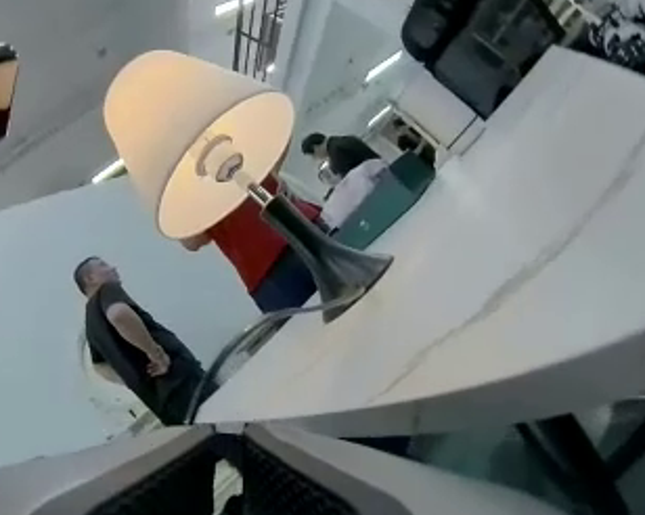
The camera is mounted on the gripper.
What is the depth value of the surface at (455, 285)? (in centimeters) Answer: 14.5 cm.
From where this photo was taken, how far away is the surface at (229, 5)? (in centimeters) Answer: 438.6 cm.
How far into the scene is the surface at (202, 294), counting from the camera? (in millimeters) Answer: 2216 mm.
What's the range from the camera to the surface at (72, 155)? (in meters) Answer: 4.361 m.
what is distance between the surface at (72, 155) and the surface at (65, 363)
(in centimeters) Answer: 463.7 cm.
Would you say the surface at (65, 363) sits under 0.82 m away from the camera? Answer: No.
